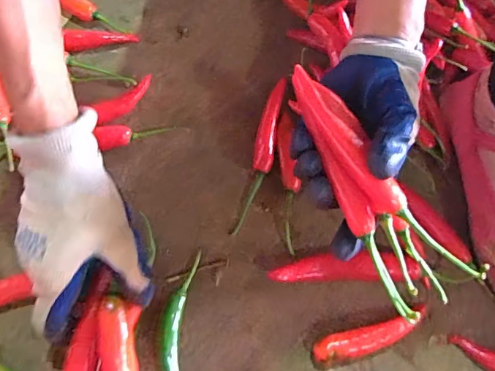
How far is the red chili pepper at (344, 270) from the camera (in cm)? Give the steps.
Edge pixels: (271, 270), (420, 269)
Physical span ~ 12.7 cm
Span in pixels = sqrt((420 - 271)**2 + (270 - 269)**2) = 149 px
Focal length ~ 430 px
Depth = focal length * physical span / span in pixels = 430 * 12.7 / 149 = 36.7 cm
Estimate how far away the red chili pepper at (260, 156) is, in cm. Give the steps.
Edge pixels: (280, 78), (238, 230)
Physical span ~ 15.5 cm
Span in pixels = sqrt((280 - 238)**2 + (230 - 78)**2) = 158 px
Depth = focal length * physical span / span in pixels = 430 * 15.5 / 158 = 42.2 cm
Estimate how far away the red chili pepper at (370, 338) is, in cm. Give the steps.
Edge pixels: (311, 354), (416, 325)
Physical span ~ 8.6 cm
Span in pixels = sqrt((416 - 311)**2 + (354 - 325)**2) = 109 px
Depth = focal length * physical span / span in pixels = 430 * 8.6 / 109 = 33.9 cm
